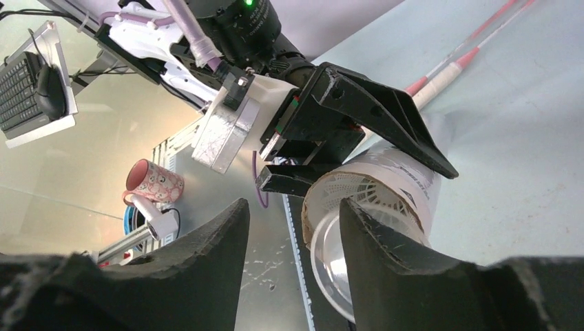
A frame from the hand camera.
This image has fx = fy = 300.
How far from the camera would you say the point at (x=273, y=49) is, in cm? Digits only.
24.8
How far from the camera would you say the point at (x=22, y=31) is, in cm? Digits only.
60.3
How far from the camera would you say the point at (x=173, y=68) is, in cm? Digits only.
47.5
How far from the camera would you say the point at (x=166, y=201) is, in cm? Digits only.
78.5
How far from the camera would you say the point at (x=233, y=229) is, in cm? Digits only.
11.1
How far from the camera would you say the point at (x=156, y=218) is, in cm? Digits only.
72.7
